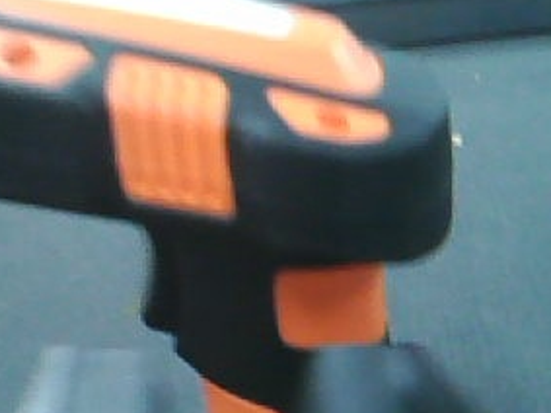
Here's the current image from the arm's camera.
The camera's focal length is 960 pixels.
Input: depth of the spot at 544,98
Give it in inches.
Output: 24.7 inches
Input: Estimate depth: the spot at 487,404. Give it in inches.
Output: 14.0 inches
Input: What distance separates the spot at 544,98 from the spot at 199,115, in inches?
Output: 19.4 inches
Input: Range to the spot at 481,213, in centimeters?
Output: 49.0 centimeters
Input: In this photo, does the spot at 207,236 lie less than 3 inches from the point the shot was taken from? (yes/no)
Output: No
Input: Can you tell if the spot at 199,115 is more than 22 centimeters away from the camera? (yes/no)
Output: No
